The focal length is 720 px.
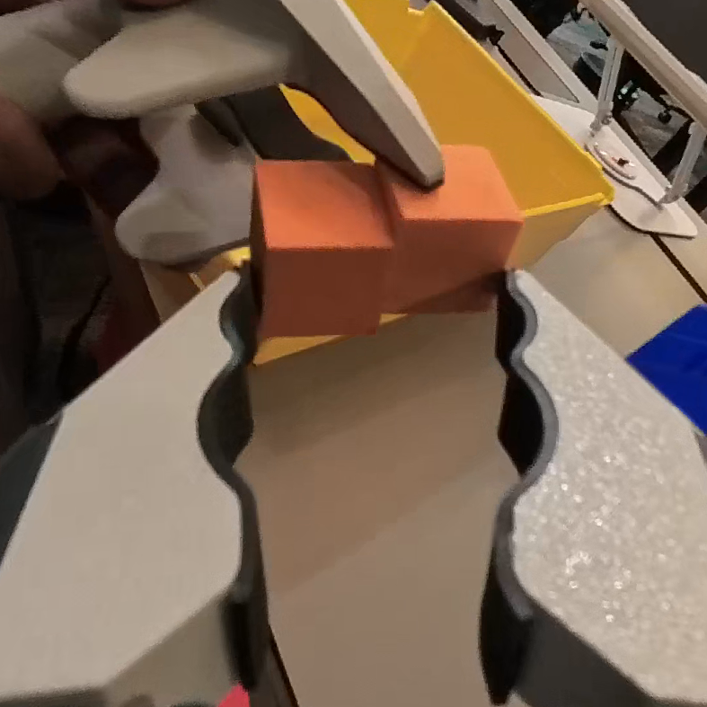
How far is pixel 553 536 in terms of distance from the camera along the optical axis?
0.077 metres

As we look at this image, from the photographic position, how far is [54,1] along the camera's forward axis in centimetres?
18.5

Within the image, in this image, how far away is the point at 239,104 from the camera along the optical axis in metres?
0.197

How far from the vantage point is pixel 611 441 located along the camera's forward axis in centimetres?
8.9

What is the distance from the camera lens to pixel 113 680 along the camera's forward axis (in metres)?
0.065

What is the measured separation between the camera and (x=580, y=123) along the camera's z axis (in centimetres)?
87.9

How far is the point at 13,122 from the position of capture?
173mm

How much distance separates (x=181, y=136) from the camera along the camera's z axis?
199mm
